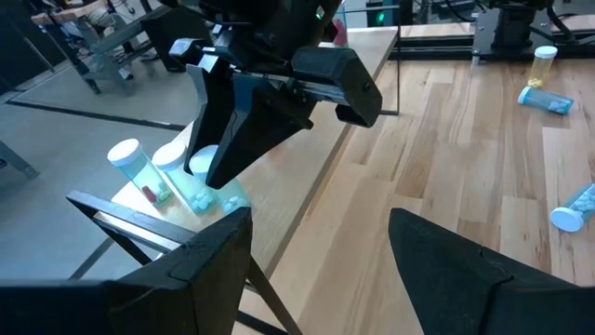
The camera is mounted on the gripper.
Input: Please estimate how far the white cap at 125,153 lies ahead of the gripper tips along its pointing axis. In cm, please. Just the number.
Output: 13.6
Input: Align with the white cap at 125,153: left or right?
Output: left
